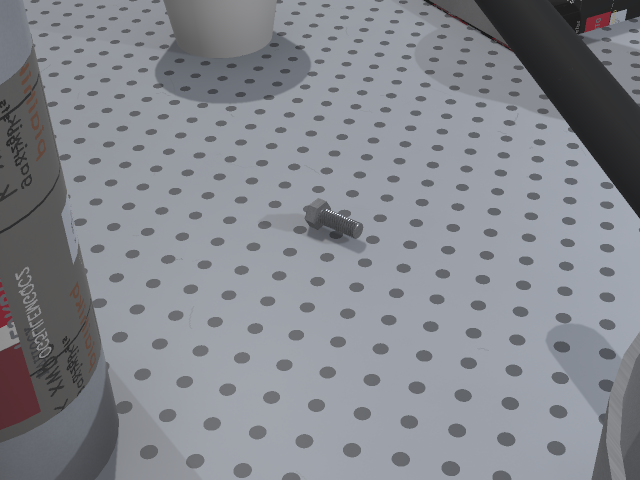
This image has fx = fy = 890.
**Question:** which of the bolt at column 331, row 219 and the point at column 5, row 147 does the camera see from farther away
**Answer:** bolt at column 331, row 219

**Question:** depth of the point at column 29, row 413
In centimetres, please. Just the number.
**Answer:** 27.2

**Question:** Estimate the true distance between the point at column 35, row 437 and the bolt at column 331, row 219. In centimetres, please. Just the number.
**Answer:** 18.1

